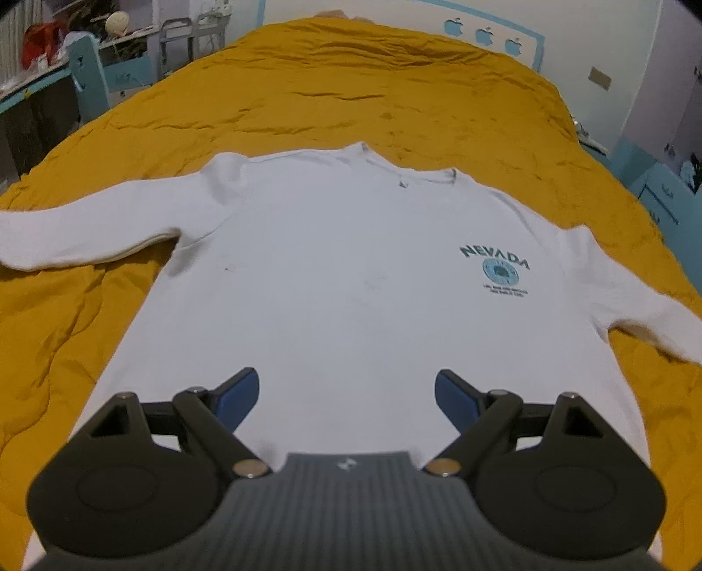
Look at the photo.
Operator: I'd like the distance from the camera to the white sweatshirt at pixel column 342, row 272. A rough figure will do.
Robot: 334 mm
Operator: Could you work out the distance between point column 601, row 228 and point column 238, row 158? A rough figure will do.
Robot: 678 mm
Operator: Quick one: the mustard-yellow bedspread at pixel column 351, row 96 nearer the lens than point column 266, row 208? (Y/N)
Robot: N
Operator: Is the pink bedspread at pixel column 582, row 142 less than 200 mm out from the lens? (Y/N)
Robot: I can't see the pink bedspread here.
